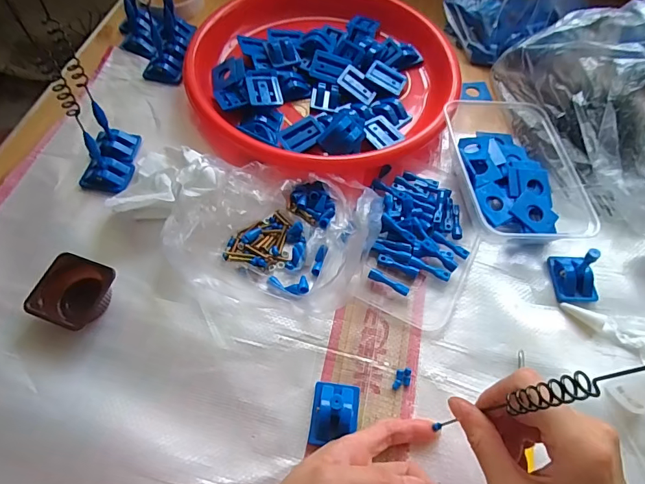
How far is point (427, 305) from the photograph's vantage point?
0.368 metres

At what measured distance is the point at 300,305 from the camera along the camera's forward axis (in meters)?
0.348

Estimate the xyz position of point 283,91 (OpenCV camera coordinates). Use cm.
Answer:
(-4.4, -17.0, 47.7)

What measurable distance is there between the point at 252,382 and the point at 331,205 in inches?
6.82

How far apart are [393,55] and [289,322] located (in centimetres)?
34.8

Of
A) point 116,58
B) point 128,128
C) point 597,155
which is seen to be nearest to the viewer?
point 597,155

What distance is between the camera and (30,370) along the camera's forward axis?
321 mm

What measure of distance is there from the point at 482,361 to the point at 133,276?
11.94 inches

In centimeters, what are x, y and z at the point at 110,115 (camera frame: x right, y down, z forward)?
(-22.9, -13.6, 45.7)

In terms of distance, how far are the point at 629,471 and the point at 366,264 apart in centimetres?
24.9

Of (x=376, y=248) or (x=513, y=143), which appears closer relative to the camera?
(x=376, y=248)

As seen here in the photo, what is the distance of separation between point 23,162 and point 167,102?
0.160 m

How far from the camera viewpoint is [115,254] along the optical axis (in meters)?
0.380

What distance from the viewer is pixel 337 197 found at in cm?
39.6

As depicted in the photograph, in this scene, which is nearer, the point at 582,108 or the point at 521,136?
the point at 582,108

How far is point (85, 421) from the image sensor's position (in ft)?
1.011

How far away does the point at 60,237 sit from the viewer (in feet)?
1.254

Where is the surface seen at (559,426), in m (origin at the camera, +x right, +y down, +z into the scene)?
(0.122, 0.095, 0.218)

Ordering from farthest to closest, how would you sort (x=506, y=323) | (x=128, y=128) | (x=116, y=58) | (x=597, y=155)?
(x=116, y=58), (x=128, y=128), (x=597, y=155), (x=506, y=323)

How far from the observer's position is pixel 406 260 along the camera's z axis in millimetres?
381

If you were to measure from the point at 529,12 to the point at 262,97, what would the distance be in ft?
1.089

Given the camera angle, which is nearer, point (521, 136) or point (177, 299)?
point (177, 299)

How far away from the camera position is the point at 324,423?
30.4cm
